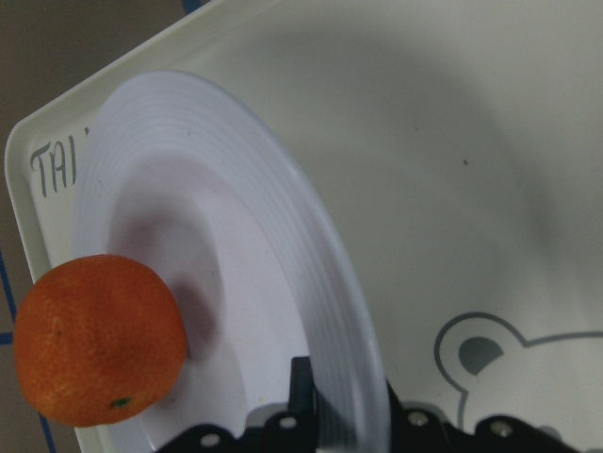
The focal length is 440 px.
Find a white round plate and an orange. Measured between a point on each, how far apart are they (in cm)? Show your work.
White round plate: pixel (189, 189), depth ≈ 16.9 cm
Orange: pixel (99, 340), depth ≈ 16.1 cm
Offset across the image ≈ 6.4 cm
Depth offset = 16.9 - 16.1 = 0.8 cm
Straight-line distance = √(offset across the image² + depth offset²) = √(6.4² + 0.8²) = 6.4 cm
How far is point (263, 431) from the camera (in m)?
0.11
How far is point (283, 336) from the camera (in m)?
0.18
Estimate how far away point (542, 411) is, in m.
0.16
